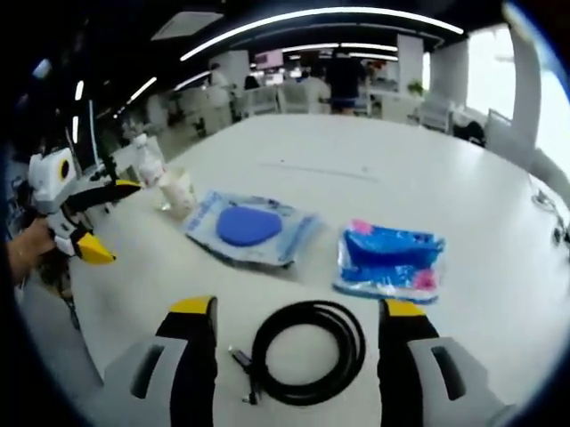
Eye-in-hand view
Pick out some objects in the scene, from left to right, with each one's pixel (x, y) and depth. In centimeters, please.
clear plastic bottle: [150, 166], 29.1 cm
paper cup: [175, 186], 28.0 cm
blue plastic package: [280, 250], 23.5 cm
coiled black cable: [333, 317], 17.0 cm
blue plastic package: [378, 262], 20.1 cm
green potted plant: [415, 87], 212.6 cm

